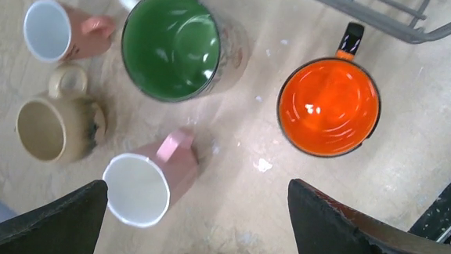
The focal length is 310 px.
Splitting the picture with one vertical line so the pink cup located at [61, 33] and the orange mug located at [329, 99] land on different sides, which side gets the orange mug: left or right?
right
Hand placement for shoving the orange mug toward the gripper: left or right side of it, from the camera's view?
right
With the camera's leftward direction counted as positive, is the sideways correction the gripper needs to line up with the pink cup positive or negative?
positive
